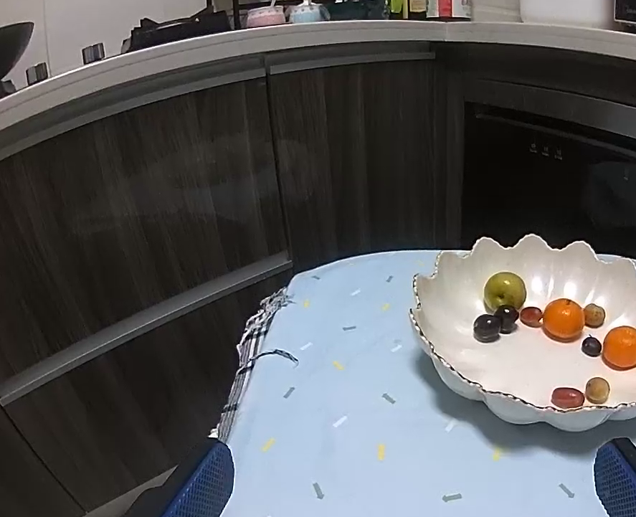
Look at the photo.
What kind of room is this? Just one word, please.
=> Kitchen
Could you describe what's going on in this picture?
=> A scalloped white bowl holding assorted fruit sits on a table covered with a light blue cloth patterned with small yellow, white and grey marks. Behind it are dark wood-grain cabinets, a black built-in appliance and a pale countertop with various items on it. Two dark, blue-padded gripper fingers show at the bottom of the view.
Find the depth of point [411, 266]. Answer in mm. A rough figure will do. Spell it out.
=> Five hundred eighty-nine millimetres.
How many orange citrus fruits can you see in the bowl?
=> Two
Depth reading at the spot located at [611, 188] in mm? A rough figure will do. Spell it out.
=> Five hundred ninety-three millimetres.
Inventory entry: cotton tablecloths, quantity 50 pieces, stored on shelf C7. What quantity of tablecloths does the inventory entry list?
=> 50 pieces
